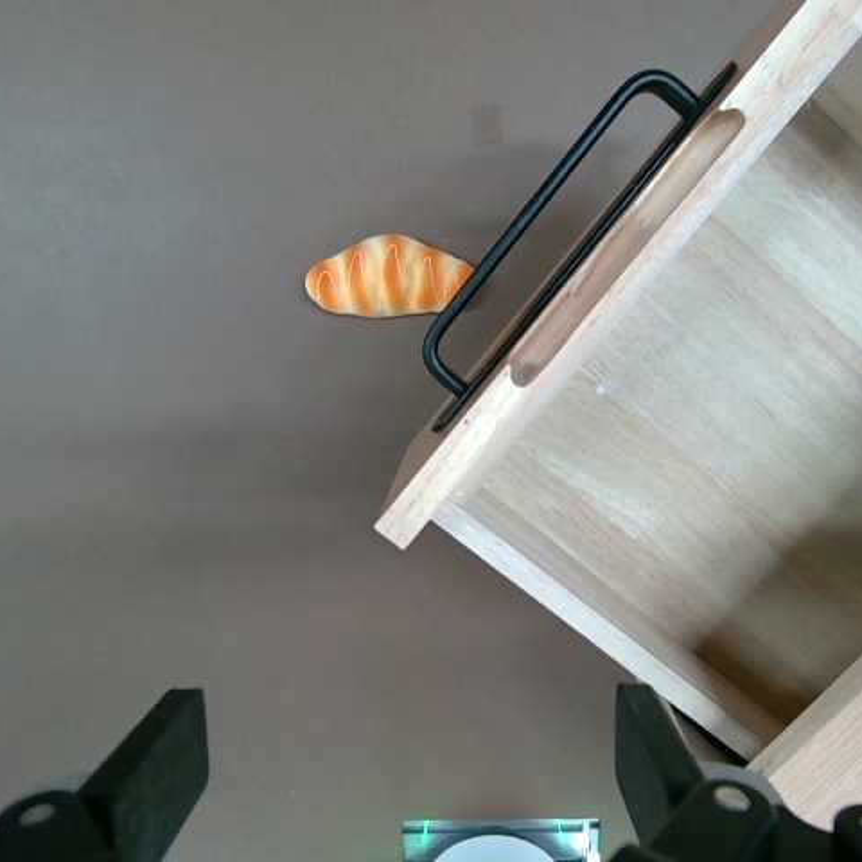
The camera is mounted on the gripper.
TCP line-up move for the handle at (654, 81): right by 97 millimeters; up by 181 millimeters
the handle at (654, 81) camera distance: 296 millimeters
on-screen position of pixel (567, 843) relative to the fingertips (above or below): below
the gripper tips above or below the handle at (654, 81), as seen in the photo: below
